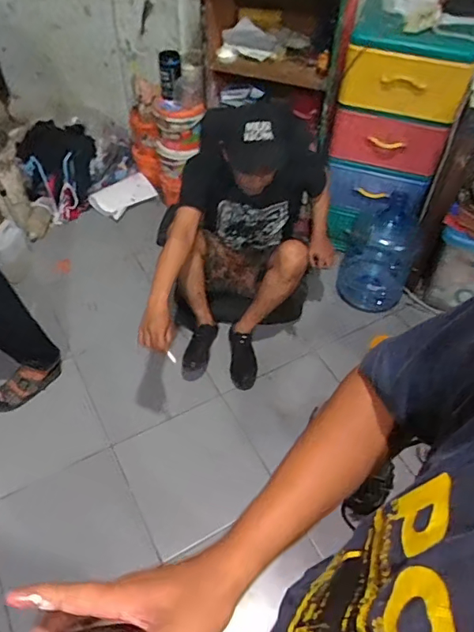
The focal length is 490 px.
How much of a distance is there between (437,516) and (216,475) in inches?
49.76

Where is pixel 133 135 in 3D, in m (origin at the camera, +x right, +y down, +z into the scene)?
(-0.477, -0.836, 2.281)

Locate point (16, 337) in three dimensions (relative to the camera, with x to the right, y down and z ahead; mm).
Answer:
(-674, 66, 1503)

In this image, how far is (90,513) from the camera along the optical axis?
1355 mm

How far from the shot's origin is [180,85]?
6.198 feet

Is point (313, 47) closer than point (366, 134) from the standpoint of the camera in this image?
No

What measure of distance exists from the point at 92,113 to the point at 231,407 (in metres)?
1.802

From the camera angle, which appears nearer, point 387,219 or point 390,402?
point 390,402

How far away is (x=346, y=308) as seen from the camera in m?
1.876

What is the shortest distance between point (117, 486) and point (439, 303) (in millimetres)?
1296

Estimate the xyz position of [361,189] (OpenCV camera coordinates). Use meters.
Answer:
(0.445, -0.451, 1.762)

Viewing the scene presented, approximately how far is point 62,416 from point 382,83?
4.715 feet

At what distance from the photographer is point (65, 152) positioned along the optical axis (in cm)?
215.2

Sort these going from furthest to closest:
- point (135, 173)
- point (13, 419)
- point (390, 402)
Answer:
point (135, 173) > point (13, 419) > point (390, 402)

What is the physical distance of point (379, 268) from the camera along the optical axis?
5.807 ft

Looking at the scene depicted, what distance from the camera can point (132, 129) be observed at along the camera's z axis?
2.277 meters

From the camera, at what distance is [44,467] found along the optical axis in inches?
59.10

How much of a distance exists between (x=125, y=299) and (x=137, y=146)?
2.573 feet

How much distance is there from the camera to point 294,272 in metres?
1.518

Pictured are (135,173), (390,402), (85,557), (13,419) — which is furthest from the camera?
(135,173)

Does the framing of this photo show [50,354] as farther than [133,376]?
No

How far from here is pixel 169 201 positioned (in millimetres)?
2290

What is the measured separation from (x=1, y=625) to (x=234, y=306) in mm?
1175
